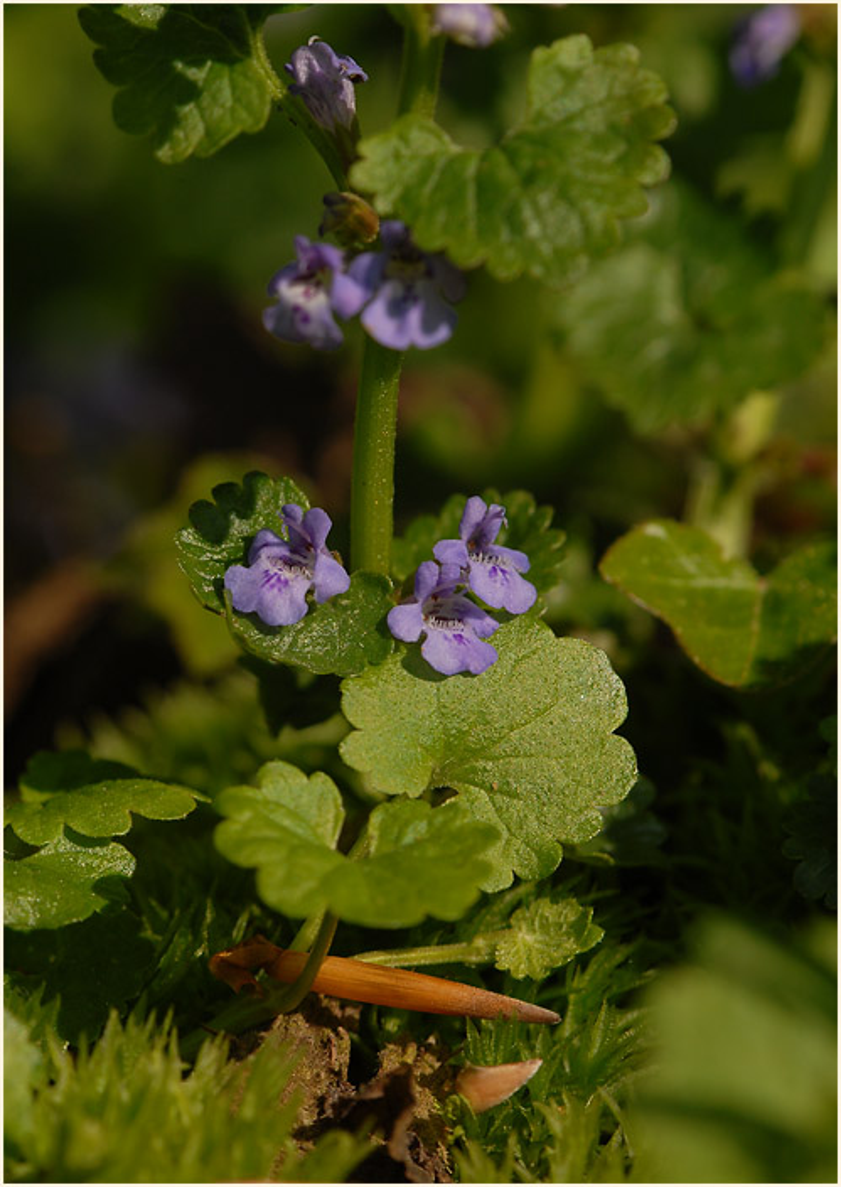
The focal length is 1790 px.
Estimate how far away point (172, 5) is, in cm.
15.5
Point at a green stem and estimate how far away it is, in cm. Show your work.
Pixel: (374, 459)
Edge pixels: (369, 572), (378, 343)
Size in the image = sqrt((378 - 369)^2 + (572 - 343)^2) = 229 px
Actual size: about 2.1 cm
Distance from the camera = focal length * actual size / size in the image = 1790 * 2.1 / 229 = 16.4 cm
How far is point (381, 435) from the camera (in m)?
0.16
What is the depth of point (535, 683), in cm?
15.8
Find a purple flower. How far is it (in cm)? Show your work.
Pixel: (287, 569)
Edge pixels: (245, 612), (331, 525)
Size in the image = sqrt((331 - 245)^2 + (612 - 525)^2) = 122 px
Actual size: about 1.1 cm
Distance from the camera = focal length * actual size / size in the image = 1790 * 1.1 / 122 = 16.1 cm
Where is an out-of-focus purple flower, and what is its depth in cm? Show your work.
Pixel: (407, 290)
Edge pixels: (380, 225), (432, 346)
Size in the image = sqrt((432 - 380)^2 + (346 - 225)^2) = 132 px
Actual size: about 1.1 cm
Distance from the camera = focal length * actual size / size in the image = 1790 * 1.1 / 132 = 14.9 cm
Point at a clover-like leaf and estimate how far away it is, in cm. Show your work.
Pixel: (531, 169)
Edge pixels: (383, 213), (669, 115)
Size in the image = sqrt((669 - 383)^2 + (213 - 115)^2) = 302 px
Actual size: about 2.4 cm
Distance from the camera = focal length * actual size / size in the image = 1790 * 2.4 / 302 = 14.2 cm
